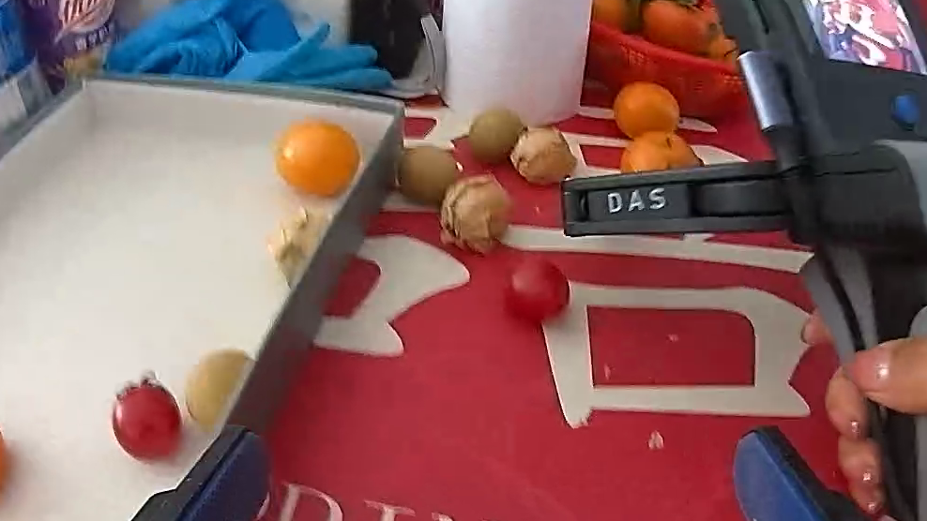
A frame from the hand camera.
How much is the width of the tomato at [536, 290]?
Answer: Best guess: 2.3 centimetres.
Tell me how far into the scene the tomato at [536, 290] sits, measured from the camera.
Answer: I'd say 20.1 centimetres.
